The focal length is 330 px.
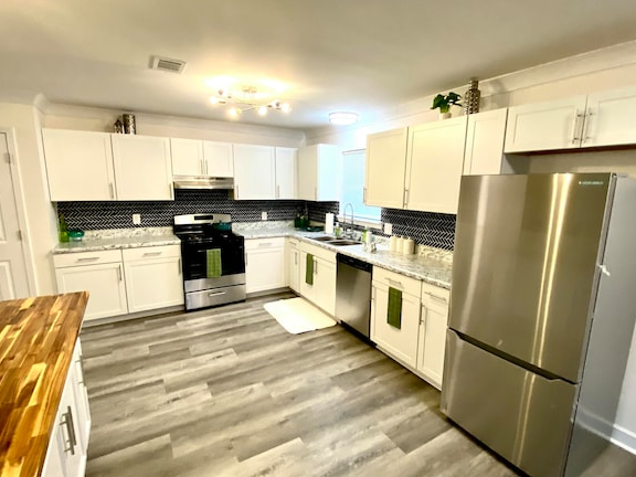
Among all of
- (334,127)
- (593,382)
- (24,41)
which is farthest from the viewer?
(334,127)

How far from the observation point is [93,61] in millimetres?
2419

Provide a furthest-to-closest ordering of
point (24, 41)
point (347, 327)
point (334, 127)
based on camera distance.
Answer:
point (334, 127)
point (347, 327)
point (24, 41)

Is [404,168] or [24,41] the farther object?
[404,168]

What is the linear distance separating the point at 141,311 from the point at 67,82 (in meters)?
2.46

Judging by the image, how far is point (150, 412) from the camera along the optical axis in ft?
7.89

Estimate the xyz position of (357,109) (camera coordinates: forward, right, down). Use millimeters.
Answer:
(3692, 438, -1416)

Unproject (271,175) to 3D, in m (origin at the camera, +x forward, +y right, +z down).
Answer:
(4.85, -0.67, -0.91)

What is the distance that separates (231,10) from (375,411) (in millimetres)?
2640

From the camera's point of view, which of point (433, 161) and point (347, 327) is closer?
point (433, 161)

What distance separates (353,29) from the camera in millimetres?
1861

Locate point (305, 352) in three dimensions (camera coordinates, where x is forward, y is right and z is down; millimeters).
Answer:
(3215, -118, 1108)

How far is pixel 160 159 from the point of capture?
13.5 ft

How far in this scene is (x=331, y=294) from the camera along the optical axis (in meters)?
3.87

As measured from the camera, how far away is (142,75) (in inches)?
107

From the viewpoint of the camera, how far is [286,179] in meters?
4.99

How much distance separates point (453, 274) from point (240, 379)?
1.91m

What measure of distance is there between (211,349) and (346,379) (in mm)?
1375

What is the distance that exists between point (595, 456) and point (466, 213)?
167cm

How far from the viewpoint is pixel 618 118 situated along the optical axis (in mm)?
1760

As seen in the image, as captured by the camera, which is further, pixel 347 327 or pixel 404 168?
pixel 347 327

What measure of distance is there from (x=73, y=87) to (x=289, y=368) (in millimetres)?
3198

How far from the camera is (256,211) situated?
16.9 feet
